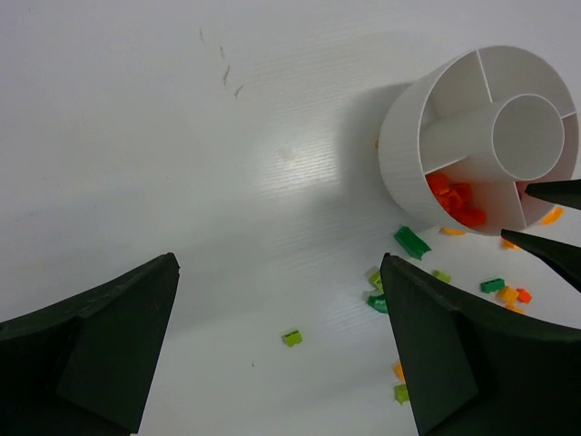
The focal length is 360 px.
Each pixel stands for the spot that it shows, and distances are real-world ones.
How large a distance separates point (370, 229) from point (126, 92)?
0.847 feet

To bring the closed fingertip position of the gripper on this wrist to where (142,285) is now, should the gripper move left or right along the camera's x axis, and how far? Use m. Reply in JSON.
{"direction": "left", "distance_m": 0.043}

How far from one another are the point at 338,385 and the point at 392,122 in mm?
265

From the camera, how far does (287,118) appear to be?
334 mm

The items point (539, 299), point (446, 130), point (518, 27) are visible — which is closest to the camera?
point (446, 130)

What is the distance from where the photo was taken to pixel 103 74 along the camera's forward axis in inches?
11.82

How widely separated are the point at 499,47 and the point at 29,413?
0.336 metres

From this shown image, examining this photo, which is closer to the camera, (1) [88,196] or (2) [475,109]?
(2) [475,109]

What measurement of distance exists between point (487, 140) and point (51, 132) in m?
0.344

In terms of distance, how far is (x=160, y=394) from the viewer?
1.081ft

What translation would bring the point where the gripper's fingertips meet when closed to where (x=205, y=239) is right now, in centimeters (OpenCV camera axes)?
(-7.5, 0.1, 17.8)

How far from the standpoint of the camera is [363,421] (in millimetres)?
375

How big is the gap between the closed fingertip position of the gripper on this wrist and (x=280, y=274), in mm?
198

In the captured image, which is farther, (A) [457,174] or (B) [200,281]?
(B) [200,281]

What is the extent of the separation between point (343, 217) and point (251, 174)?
0.099m

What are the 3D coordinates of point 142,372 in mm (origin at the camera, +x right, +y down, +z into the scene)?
(-50, 50, 115)

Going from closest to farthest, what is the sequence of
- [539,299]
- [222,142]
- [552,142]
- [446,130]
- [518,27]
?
[552,142]
[446,130]
[222,142]
[518,27]
[539,299]

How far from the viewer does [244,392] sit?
346 mm

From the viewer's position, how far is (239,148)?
32.8cm

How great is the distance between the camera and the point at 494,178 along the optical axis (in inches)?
10.69

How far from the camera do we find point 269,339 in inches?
13.66

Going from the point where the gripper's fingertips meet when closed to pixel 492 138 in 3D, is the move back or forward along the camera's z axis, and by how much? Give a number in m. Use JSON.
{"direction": "forward", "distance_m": 0.097}

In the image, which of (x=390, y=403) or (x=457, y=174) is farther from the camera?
(x=390, y=403)

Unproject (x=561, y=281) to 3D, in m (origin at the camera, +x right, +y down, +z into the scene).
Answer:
(0.313, 0.073, 0.412)

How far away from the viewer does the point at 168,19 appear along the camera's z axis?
12.10 inches

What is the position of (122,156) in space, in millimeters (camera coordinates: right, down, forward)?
(-150, -54, 308)

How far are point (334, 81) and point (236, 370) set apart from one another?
0.294m
